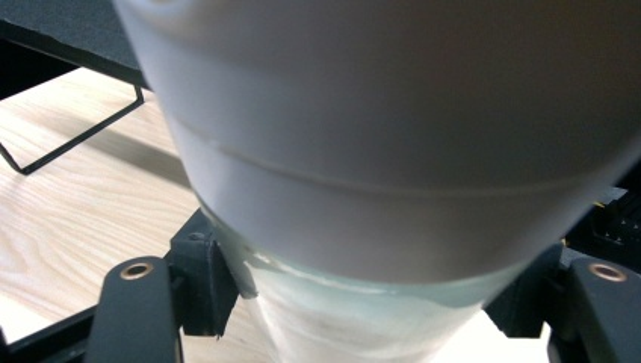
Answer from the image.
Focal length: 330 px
How much more distant from the viewpoint is pixel (82, 297) than pixel (203, 295)? (Unit: millimetres) No need to be exact. Say it as you would aloud. Two hundred forty millimetres
How much more distant from the viewpoint is pixel (88, 91) than pixel (460, 338)? (Unit: millimetres) No need to be exact. Say it as you would aloud. Two hundred thirty-two millimetres
How much more distant from the viewpoint is pixel (26, 185) than pixel (64, 289)? (Unit: millimetres) No need to be exact. Say it as you would aloud. Eighty-six millimetres
Need depth of pixel (189, 200) from the camera. (Unit: millimetres) No need to be exact. Say it as you would aloud. Four hundred eleven millimetres
